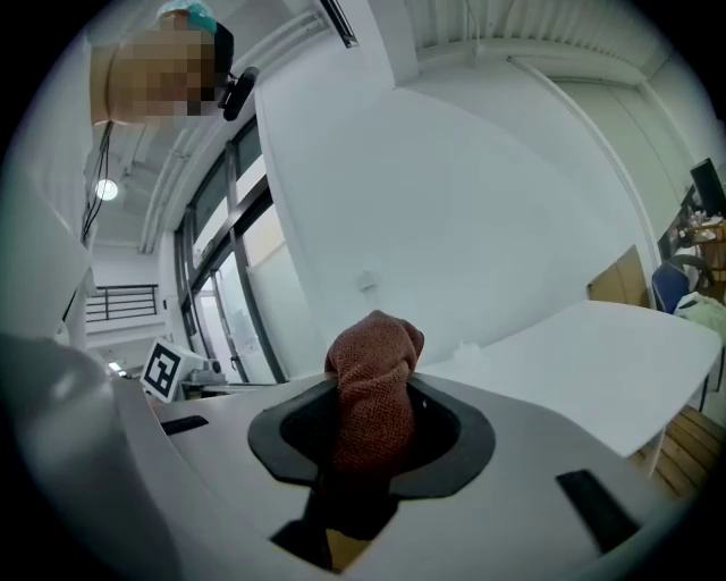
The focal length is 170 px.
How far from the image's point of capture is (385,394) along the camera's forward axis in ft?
0.26

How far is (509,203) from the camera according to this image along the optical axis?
0.64 meters

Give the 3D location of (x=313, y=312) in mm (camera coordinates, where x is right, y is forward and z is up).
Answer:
(-318, 976, -139)

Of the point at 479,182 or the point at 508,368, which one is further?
the point at 479,182

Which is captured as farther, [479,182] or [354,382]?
[479,182]

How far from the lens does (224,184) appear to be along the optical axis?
1990mm

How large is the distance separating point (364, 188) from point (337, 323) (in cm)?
77.0

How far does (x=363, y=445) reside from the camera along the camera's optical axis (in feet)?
0.22

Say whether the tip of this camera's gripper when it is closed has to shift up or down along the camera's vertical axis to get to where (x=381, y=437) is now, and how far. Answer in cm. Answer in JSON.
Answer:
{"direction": "down", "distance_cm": 2.0}

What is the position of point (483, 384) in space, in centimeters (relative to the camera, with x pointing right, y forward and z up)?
(34.7, 41.6, -28.5)

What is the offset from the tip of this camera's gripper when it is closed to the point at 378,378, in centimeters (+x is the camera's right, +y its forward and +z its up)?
(1.2, -2.5, 0.8)

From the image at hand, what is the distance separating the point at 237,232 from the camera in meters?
1.73

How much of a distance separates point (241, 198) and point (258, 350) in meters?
1.94

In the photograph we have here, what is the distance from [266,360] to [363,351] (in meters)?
1.86

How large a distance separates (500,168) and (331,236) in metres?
0.99

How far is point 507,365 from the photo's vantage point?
423 mm

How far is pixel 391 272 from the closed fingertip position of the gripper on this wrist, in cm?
75.5

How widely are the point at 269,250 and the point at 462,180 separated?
174.1 cm

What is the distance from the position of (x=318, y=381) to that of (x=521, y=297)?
3.031 ft

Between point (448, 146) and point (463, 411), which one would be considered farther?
point (448, 146)

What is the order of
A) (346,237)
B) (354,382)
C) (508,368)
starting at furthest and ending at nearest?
(346,237), (508,368), (354,382)

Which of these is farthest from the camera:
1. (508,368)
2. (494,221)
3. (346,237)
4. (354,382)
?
(346,237)

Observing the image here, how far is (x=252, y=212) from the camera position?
161.6cm

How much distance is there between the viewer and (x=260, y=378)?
5.395 feet

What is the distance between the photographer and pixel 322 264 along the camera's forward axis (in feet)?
3.16

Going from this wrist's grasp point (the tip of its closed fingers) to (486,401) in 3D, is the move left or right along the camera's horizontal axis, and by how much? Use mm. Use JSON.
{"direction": "right", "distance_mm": 62}

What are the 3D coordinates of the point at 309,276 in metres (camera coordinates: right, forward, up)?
(-0.348, 0.984, 0.075)
